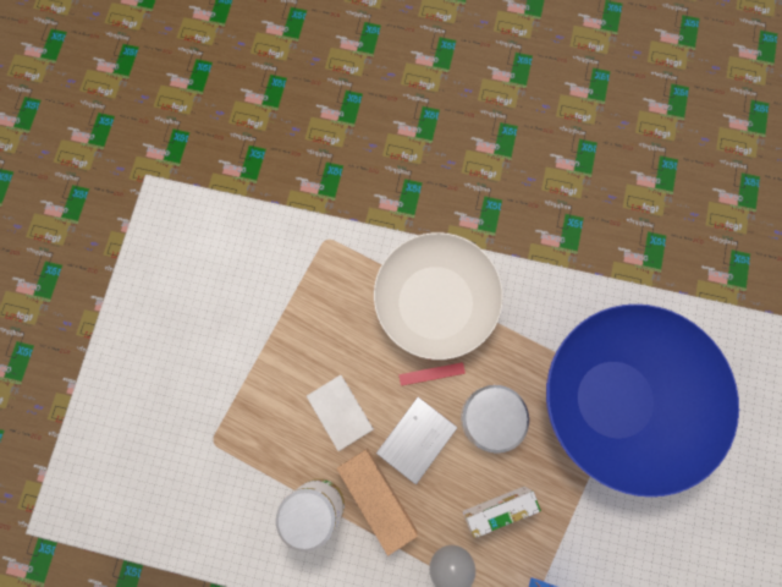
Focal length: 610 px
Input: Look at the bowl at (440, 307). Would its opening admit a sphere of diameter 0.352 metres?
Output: No
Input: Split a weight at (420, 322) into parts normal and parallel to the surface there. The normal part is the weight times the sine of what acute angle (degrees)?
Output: 90
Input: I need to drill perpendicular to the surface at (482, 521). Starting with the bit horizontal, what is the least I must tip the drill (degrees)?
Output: 89
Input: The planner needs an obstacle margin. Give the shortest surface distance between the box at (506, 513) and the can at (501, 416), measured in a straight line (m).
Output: 0.051
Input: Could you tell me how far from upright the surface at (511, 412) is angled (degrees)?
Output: 90
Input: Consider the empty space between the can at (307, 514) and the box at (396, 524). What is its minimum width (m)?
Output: 0.015
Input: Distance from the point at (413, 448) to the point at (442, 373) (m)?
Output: 0.104
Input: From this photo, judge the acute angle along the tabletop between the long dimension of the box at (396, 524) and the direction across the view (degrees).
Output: 58
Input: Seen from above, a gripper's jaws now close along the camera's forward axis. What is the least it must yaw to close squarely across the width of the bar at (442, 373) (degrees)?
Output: 11
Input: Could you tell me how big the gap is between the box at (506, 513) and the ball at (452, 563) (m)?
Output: 0.020
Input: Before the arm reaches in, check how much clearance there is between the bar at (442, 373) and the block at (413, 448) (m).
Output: 0.019
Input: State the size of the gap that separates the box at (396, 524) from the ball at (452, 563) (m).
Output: 0.031
